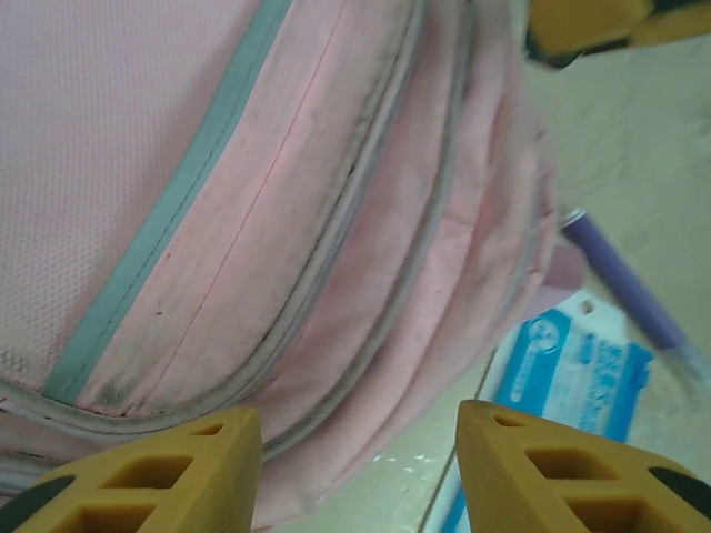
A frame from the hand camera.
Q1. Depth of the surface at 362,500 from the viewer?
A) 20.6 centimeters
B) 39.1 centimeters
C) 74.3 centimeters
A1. A

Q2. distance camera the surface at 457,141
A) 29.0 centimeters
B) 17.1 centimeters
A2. B

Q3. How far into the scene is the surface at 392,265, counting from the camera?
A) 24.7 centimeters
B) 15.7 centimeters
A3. B

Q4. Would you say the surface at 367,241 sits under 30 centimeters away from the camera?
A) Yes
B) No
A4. A

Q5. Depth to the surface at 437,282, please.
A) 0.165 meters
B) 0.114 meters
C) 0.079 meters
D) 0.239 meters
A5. A

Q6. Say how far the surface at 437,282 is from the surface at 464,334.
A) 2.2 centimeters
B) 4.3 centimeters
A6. A

